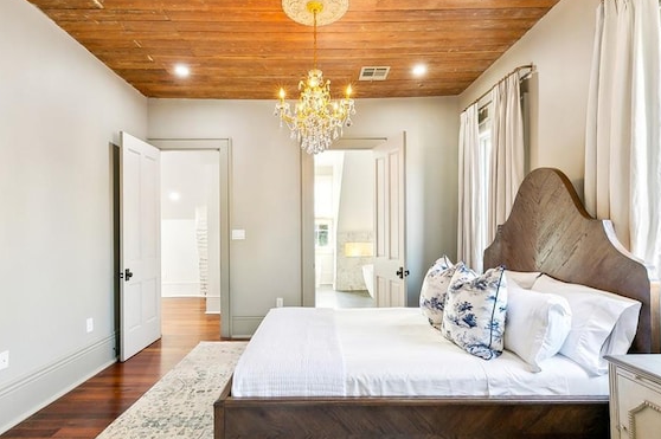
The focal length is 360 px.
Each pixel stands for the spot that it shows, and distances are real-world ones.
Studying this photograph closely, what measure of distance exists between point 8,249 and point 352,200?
19.4 ft

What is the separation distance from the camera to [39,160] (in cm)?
252

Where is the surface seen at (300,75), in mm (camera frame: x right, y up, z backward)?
(-307, 1433, -3628)

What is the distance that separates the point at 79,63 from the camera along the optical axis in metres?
2.98

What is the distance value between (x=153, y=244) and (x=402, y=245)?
9.02 feet

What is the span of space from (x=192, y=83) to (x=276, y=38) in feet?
4.39

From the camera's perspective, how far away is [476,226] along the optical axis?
364cm

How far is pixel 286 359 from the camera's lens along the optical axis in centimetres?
174

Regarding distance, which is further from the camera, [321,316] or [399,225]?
[399,225]

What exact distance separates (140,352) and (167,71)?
9.40 feet

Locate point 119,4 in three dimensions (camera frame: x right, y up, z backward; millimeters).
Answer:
(-1451, 1474, -2450)

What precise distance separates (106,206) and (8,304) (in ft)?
4.28

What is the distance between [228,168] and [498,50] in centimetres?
298

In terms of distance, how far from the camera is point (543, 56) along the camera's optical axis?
280cm

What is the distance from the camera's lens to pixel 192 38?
9.50ft

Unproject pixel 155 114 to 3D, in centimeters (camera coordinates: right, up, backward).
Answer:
(-208, 125, -424)

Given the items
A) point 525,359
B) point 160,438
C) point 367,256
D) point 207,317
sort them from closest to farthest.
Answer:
point 525,359
point 160,438
point 207,317
point 367,256

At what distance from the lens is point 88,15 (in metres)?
2.58

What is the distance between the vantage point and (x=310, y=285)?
13.9ft

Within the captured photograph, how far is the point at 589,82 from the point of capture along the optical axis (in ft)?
7.61

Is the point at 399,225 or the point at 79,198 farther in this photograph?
the point at 399,225

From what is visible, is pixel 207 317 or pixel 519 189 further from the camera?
pixel 207 317

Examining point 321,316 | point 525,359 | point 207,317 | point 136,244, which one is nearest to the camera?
point 525,359
